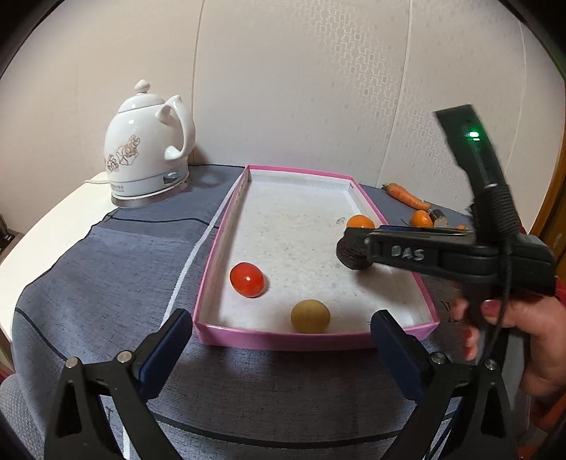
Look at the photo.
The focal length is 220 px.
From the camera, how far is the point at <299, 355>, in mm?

Its depth is about 143 mm.

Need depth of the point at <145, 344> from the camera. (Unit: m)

Somewhere near 0.071 m.

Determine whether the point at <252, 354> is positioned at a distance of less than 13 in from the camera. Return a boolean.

true

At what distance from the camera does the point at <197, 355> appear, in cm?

13.3 cm.

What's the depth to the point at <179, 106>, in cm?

Close to 21.7 cm.

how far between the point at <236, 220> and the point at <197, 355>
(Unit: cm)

It comes to 17.4 cm.

